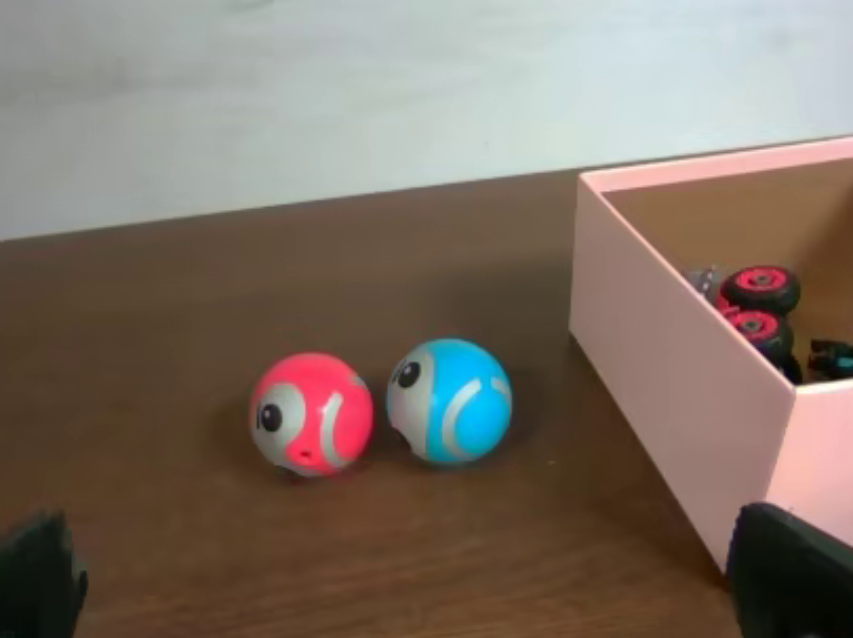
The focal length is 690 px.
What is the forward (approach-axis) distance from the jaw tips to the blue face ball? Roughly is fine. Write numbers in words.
eighteen centimetres
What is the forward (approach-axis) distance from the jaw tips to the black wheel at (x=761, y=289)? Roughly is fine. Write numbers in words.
twenty-three centimetres
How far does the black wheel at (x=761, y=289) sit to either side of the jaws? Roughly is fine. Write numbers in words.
seventeen centimetres to the right
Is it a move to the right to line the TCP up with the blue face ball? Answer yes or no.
yes
